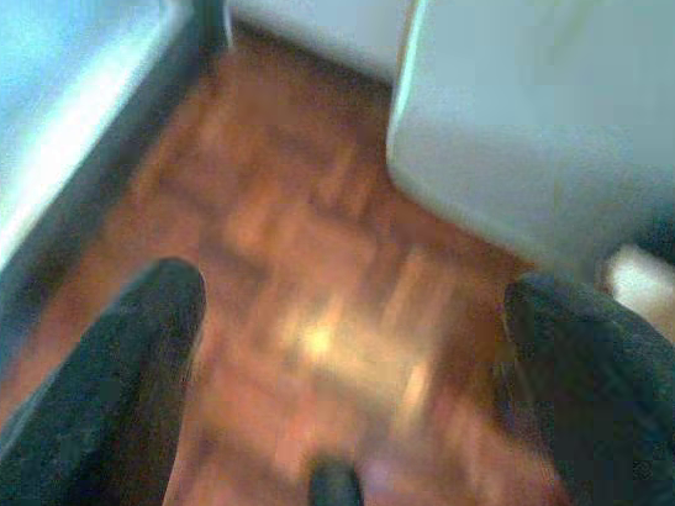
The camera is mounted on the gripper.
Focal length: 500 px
For this image, determine the depth of pixel x=260, y=154. Measure in centimetres. Return JSON. Answer: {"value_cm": 82.8}
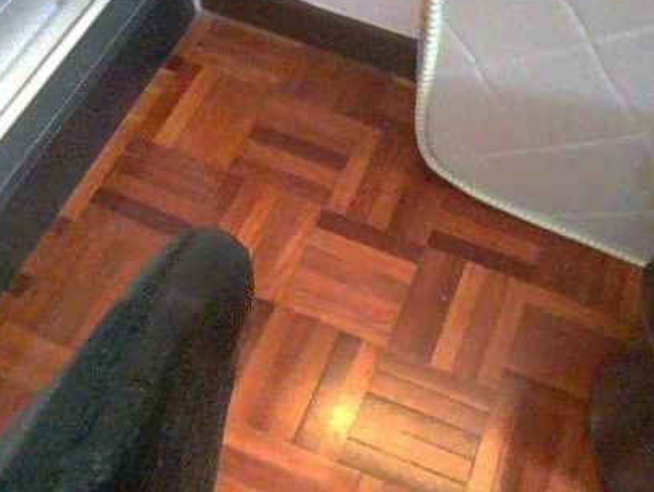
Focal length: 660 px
For this image, determine the depth of pixel x=247, y=237. Measure in centimetres. Return JSON. Answer: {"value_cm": 75.0}
